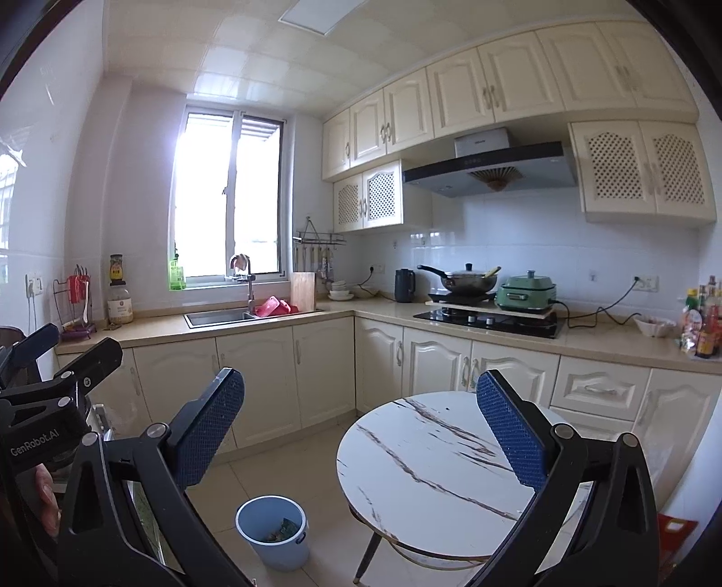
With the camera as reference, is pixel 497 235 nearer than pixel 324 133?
Yes

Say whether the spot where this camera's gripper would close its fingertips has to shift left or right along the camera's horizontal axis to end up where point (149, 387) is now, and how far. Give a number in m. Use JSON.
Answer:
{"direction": "left", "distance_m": 1.005}

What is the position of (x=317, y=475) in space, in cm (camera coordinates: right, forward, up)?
(-22.4, 128.7, -101.2)

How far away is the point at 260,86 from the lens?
1630 millimetres

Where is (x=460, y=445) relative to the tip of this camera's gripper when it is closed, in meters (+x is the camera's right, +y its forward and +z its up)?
(0.230, 0.395, -0.308)

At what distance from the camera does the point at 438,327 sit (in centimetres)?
132.1

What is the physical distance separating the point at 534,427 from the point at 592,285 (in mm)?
1631

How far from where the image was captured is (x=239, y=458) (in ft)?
4.367

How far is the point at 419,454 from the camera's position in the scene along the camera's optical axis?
0.512 meters

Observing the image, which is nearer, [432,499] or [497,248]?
[432,499]

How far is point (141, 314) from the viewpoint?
1429mm

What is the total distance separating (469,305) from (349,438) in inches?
38.57

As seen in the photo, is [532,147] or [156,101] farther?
[156,101]

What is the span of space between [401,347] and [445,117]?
133.0 cm

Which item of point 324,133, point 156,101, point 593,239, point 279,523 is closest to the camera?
point 279,523

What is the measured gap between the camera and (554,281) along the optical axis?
1.319 meters

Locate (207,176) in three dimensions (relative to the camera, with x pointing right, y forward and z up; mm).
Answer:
(-1164, 1803, 888)

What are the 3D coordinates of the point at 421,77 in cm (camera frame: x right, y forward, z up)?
(40.9, 137.2, 137.6)

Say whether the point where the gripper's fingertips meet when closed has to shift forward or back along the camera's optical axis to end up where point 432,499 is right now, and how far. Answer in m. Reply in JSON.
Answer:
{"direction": "forward", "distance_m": 0.245}

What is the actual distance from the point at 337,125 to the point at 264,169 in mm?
727

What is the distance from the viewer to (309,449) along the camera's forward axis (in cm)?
151.6

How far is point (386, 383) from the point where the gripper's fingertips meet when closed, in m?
1.604

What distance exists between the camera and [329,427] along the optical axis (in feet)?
5.810

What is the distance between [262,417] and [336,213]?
5.615ft

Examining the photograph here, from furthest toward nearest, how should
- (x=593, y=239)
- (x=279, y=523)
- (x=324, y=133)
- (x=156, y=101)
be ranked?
(x=324, y=133)
(x=156, y=101)
(x=593, y=239)
(x=279, y=523)

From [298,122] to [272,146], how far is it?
0.315 metres

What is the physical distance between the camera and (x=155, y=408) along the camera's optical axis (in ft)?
3.355
